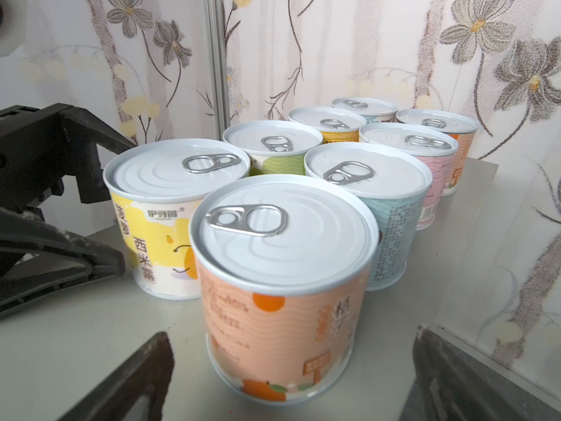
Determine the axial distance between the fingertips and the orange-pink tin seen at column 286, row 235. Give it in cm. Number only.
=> 2.5
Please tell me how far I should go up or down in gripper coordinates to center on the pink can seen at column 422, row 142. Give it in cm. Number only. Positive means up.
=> 2.8
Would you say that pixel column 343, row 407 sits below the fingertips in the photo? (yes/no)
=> Yes
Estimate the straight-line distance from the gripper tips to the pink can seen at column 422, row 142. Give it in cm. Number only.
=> 18.1
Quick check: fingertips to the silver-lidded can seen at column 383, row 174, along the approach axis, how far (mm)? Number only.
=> 82
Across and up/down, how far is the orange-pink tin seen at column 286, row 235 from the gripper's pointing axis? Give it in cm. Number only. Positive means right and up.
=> (-0.1, 2.7)
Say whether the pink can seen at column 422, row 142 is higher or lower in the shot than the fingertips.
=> Higher
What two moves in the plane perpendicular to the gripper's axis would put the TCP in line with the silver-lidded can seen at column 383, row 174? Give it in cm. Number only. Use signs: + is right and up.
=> (5.5, 2.8)
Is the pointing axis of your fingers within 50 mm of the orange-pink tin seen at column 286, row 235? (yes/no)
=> Yes
